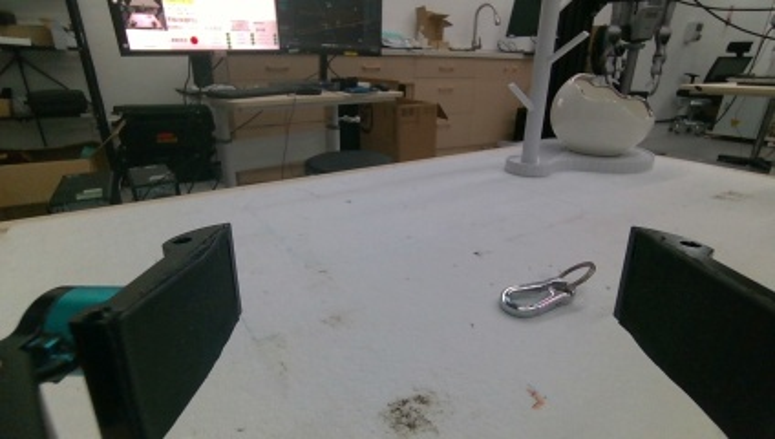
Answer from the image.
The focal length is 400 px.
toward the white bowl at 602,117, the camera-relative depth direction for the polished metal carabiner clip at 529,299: farther
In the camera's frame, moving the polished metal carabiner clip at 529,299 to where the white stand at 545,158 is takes 13.3 cm right, 13.1 cm up and 30.5 cm forward.
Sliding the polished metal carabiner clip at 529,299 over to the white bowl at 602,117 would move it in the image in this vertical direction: up.
